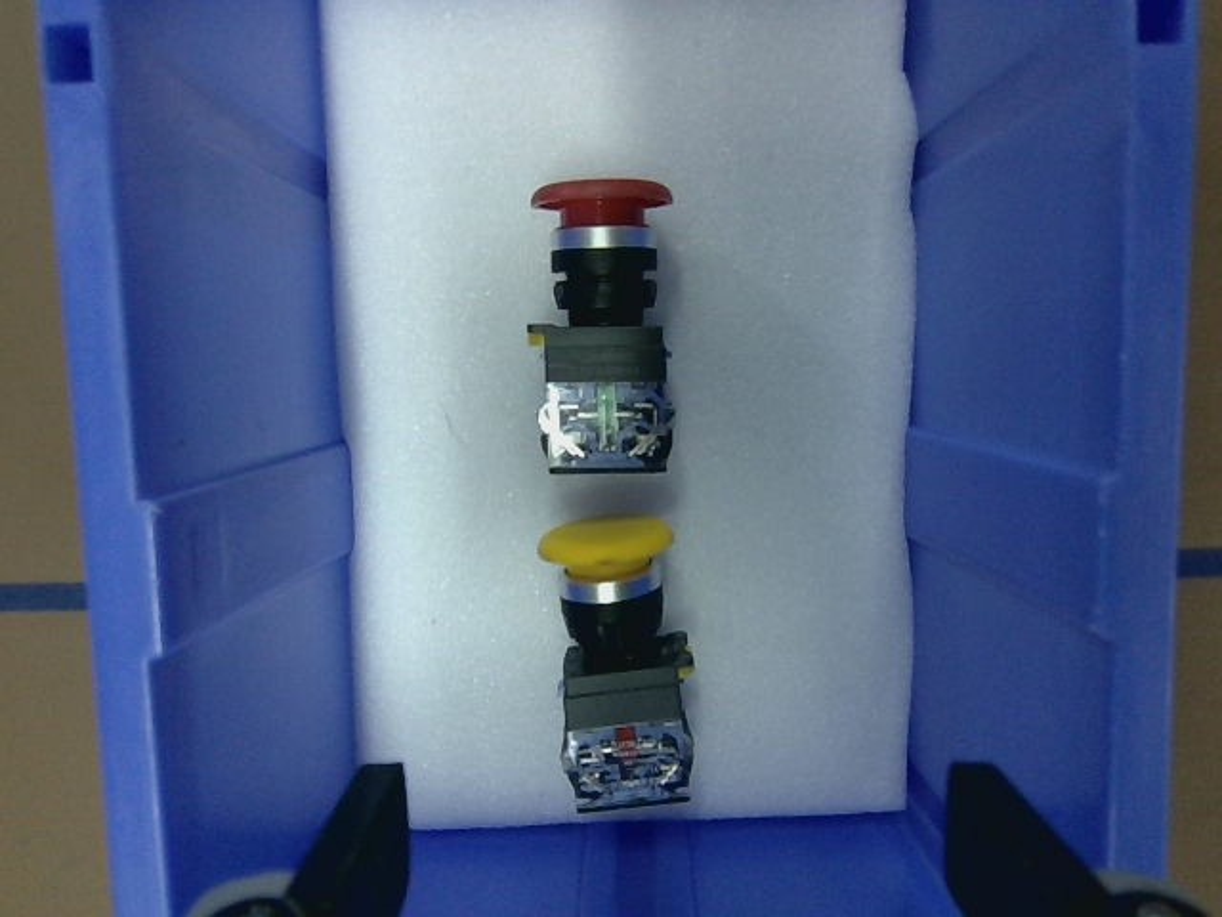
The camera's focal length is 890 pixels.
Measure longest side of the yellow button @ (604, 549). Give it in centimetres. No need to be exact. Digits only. 4
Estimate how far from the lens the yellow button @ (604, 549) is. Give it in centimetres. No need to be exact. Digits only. 24
